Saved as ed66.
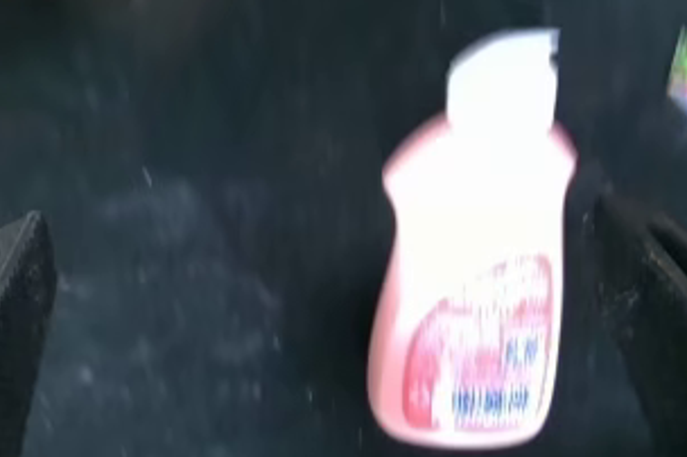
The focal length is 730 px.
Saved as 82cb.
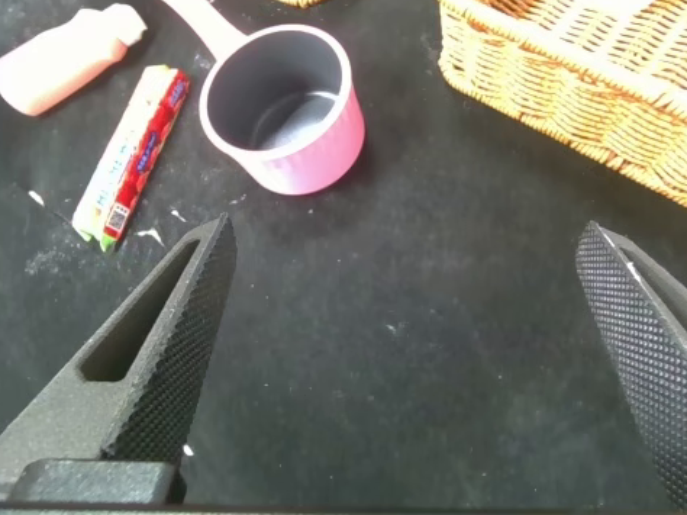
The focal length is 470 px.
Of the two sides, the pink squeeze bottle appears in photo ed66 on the right.
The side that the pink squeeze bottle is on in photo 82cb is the left.
